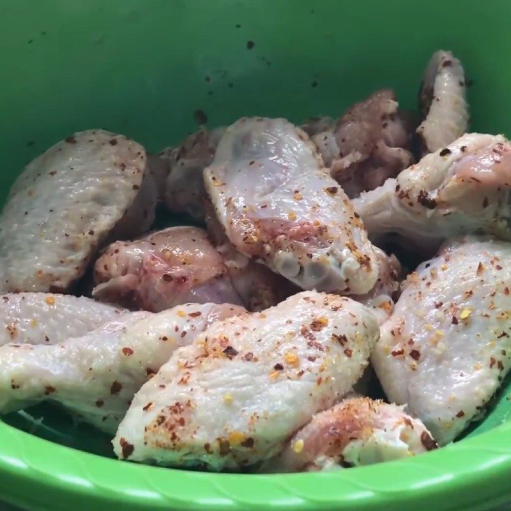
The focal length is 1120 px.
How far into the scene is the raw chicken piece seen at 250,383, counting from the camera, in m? 0.347 m.
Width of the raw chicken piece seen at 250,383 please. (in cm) 4.4 cm.
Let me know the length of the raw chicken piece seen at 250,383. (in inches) 3.5 in.
